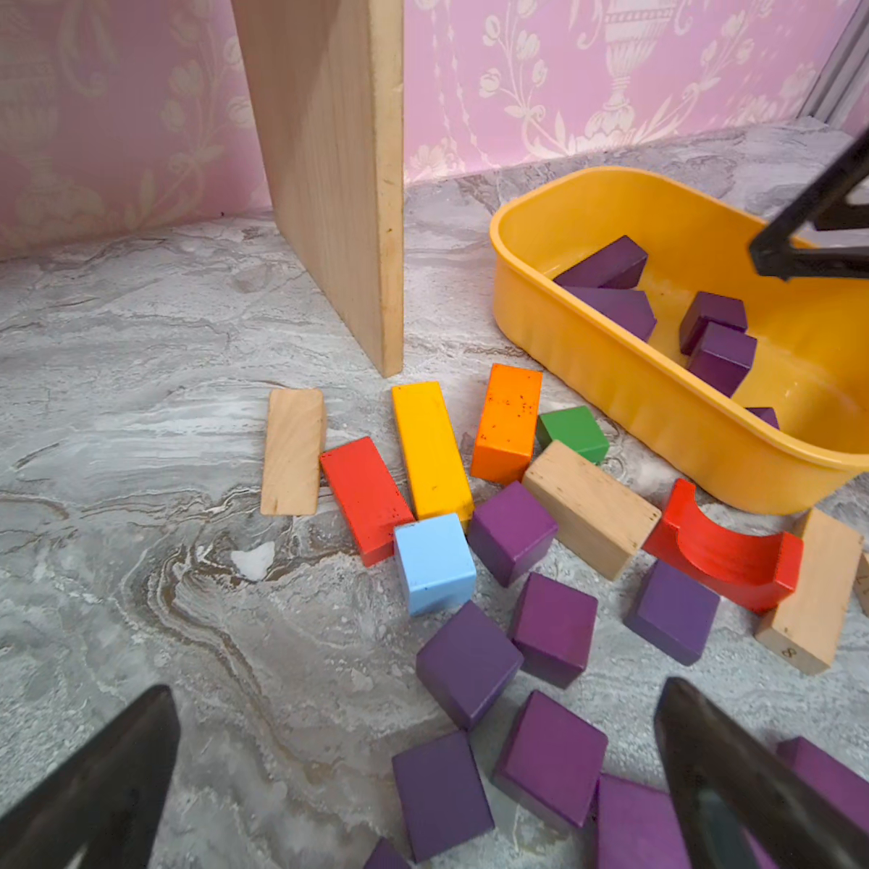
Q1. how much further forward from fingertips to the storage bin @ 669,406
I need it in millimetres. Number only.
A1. 163

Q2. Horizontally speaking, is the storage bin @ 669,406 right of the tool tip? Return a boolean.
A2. True

